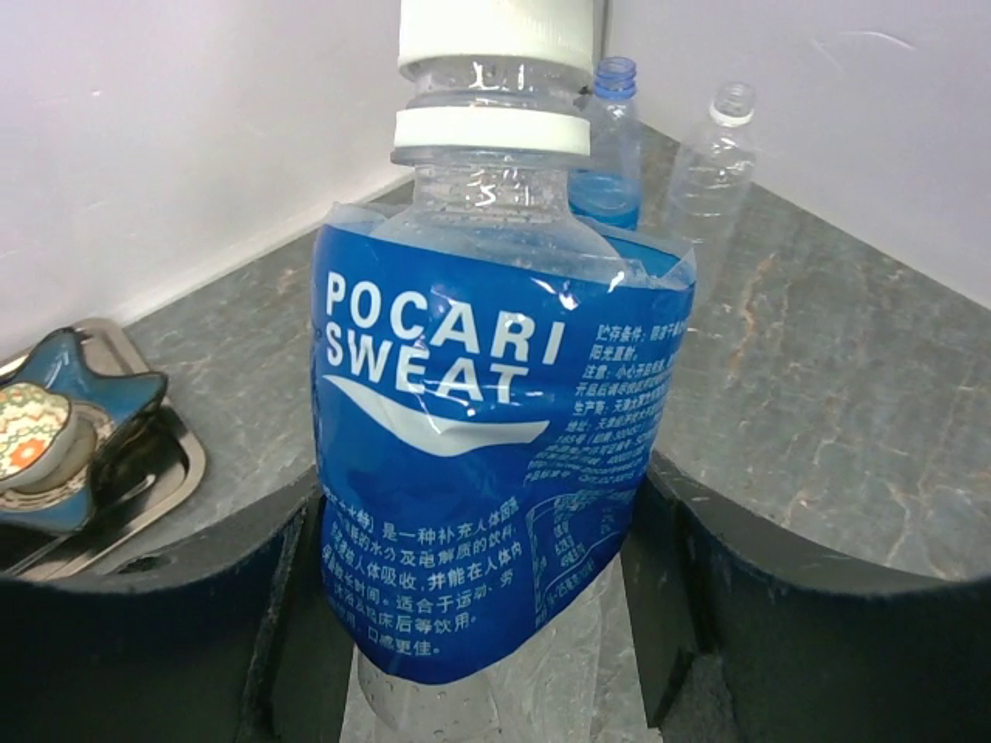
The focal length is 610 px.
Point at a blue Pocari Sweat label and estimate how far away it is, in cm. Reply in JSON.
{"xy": [490, 395], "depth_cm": 7.6}
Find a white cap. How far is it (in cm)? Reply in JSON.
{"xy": [534, 30], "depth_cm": 8.2}
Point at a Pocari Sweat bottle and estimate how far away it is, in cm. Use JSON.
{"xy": [493, 352], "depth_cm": 7.5}
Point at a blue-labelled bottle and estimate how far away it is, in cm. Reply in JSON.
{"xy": [604, 189], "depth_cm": 50.9}
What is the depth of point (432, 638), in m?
0.087
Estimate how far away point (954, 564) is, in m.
0.433
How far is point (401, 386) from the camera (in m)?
0.077
